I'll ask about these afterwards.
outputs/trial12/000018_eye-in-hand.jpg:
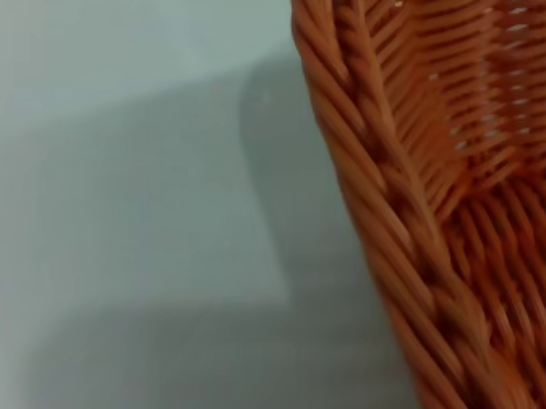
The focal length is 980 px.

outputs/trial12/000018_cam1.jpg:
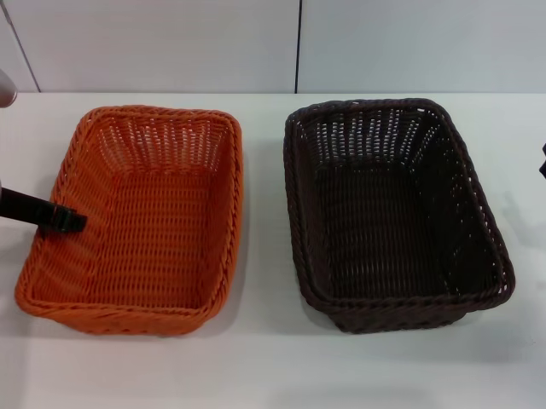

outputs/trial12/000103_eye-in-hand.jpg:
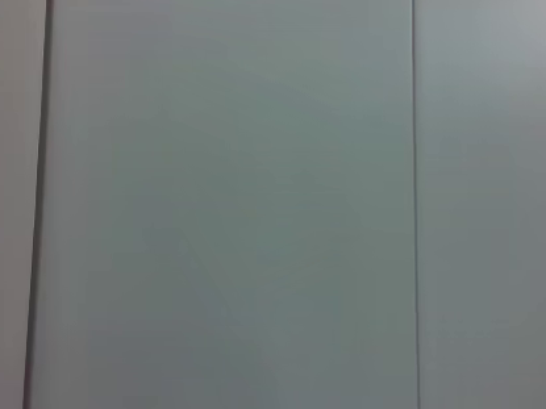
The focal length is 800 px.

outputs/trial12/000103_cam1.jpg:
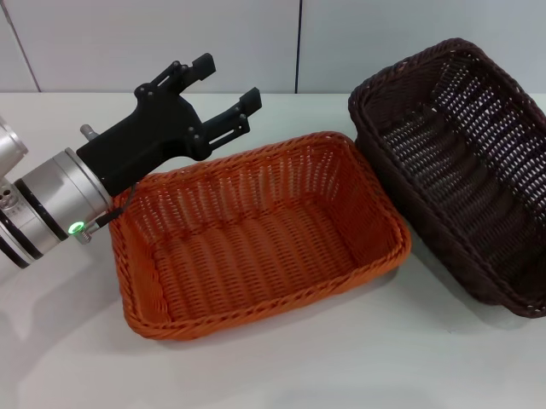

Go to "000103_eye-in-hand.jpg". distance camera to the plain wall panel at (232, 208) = 52.6 centimeters.
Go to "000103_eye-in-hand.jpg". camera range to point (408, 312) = 66.8 centimeters.
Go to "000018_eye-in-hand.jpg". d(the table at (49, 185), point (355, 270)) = 12.0 centimeters.
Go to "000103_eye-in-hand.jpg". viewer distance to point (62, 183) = 43.5 centimeters.
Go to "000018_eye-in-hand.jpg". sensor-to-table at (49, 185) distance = 37.8 centimeters.
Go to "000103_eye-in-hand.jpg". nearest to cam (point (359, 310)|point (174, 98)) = Point (174, 98).
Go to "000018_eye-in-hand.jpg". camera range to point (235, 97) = 39.2 centimeters.
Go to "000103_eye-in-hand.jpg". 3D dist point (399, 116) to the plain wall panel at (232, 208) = 21.4 centimeters.
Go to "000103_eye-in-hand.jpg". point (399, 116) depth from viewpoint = 67.6 centimeters.
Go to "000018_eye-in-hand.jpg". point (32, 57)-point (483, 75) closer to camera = Point (483, 75).
